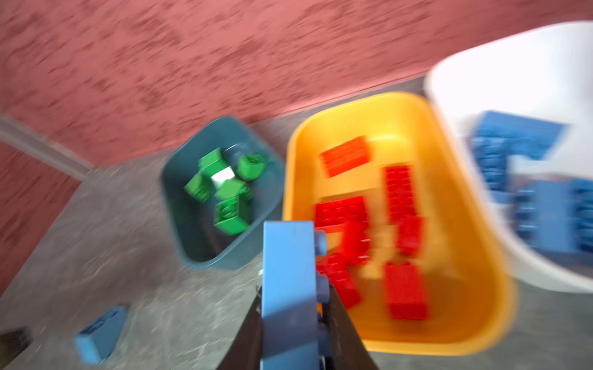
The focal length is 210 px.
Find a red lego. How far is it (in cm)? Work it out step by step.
Pixel: (346, 156)
Edge pixels: (324, 165), (368, 147)
Size in the image = √((368 − 324)² + (165 − 147)²) = 48 px
Physical size ≈ 6.3 cm
Depth = focal length × physical size ÷ size in the image = 210 × 6.3 ÷ 48 = 27.6 cm
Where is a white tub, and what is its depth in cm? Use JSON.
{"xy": [526, 73], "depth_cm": 25.0}
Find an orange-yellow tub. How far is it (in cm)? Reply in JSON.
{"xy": [470, 287], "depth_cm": 17.1}
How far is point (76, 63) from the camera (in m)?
0.396
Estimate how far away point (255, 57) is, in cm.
36.5
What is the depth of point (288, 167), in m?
0.255
